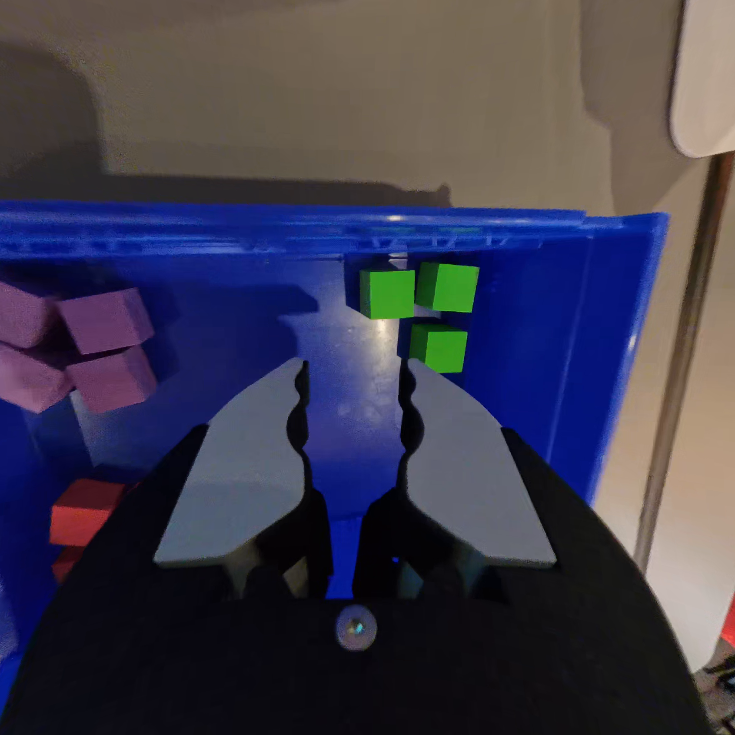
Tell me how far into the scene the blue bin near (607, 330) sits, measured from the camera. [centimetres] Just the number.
15.1
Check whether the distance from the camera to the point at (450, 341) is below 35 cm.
yep
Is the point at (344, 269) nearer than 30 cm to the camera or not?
yep
